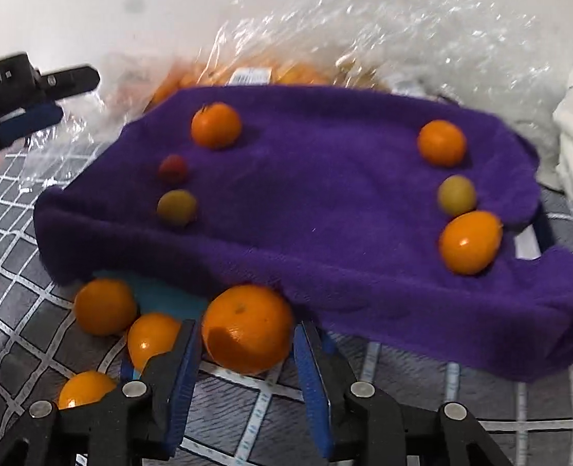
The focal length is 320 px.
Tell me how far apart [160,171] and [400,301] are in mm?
191

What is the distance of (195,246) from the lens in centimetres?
14.4

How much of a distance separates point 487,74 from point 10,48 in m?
0.93

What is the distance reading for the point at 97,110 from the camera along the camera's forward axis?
316 millimetres

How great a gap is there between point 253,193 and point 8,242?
237 mm

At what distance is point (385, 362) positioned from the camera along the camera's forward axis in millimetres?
135

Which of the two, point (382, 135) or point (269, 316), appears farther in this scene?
point (382, 135)

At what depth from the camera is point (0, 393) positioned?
114mm

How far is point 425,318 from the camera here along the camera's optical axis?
123mm

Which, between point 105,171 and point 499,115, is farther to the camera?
point 499,115

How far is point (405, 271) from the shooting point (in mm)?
163

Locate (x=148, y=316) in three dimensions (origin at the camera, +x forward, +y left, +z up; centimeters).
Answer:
(13.3, 6.3, -3.9)

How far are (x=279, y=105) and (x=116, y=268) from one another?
0.677 ft

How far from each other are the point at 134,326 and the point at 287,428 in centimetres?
8.3

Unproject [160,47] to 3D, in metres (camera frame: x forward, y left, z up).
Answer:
(0.423, 0.195, 0.307)

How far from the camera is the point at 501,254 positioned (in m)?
0.16

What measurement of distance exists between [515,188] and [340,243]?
134 mm

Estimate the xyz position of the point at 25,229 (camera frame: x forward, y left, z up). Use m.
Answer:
(0.220, 0.240, 0.007)

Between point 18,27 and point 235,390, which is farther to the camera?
point 18,27

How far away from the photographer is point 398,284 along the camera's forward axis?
0.401 ft

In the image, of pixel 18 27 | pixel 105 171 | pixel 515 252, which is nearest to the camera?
pixel 515 252

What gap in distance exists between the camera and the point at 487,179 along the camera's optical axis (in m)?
0.20

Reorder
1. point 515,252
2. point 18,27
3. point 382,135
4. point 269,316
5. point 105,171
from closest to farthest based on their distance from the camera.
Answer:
point 269,316 < point 515,252 < point 105,171 < point 382,135 < point 18,27
